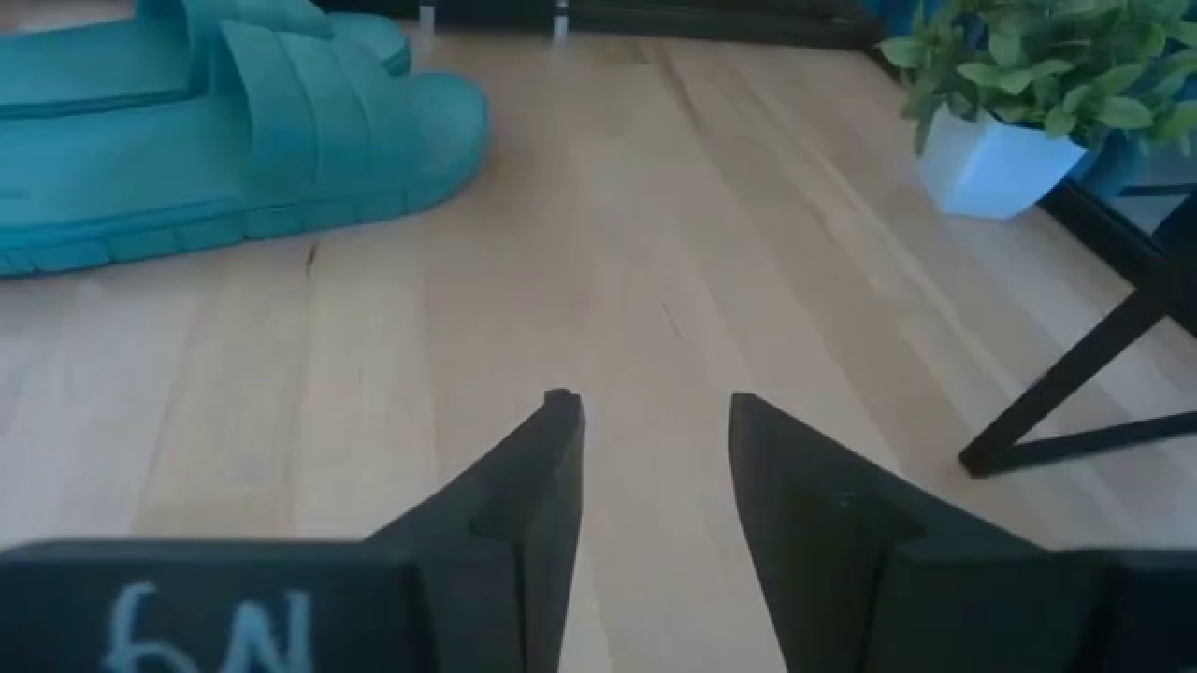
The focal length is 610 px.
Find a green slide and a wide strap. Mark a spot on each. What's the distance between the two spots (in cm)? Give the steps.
Green slide: pixel (122, 64), depth ≈ 32.0 cm
Wide strap: pixel (313, 90), depth ≈ 27.7 cm
Offset across the image ≈ 12.5 cm
Depth offset = 32.0 − 27.7 = 4.3 cm
Straight-line distance = √(offset across the image² + depth offset²) = √(12.5² + 4.3²) = 13.2 cm
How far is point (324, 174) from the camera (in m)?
0.280
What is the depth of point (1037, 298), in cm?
35.8
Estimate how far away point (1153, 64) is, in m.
0.301
